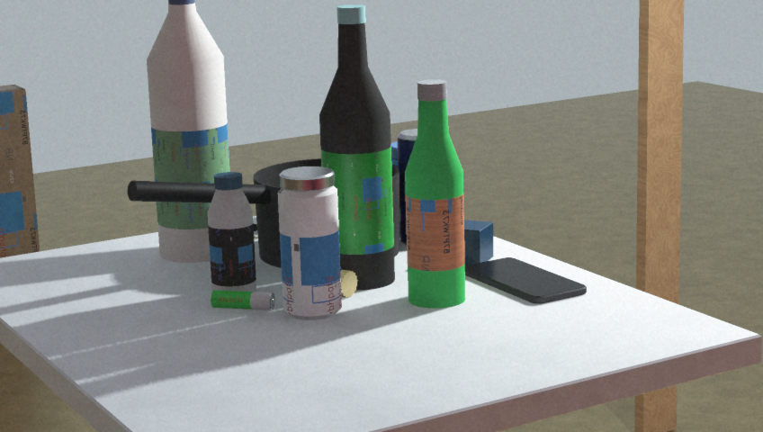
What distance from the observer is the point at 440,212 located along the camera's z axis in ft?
5.115

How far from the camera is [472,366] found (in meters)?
1.410

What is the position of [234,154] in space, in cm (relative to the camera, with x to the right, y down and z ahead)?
(-62.3, -26.1, 649.6)

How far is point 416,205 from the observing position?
1564 mm

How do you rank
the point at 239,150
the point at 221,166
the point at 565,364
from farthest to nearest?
the point at 239,150 → the point at 221,166 → the point at 565,364

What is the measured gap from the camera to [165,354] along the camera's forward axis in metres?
1.470

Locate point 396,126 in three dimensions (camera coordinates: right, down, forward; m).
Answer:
(0.068, -0.408, 6.991)

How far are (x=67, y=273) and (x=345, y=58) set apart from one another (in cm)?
41.8

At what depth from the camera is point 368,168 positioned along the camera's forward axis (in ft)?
5.325

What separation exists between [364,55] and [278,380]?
0.400 m

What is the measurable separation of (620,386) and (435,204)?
284mm

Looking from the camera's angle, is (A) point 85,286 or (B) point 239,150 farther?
(B) point 239,150

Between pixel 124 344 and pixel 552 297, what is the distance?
0.440 meters

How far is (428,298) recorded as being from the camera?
1.583 metres

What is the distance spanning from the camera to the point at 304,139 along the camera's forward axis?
22.151ft

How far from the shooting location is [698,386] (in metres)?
3.679

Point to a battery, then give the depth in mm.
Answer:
(243,300), 1591 mm

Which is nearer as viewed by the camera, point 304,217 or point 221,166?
point 304,217
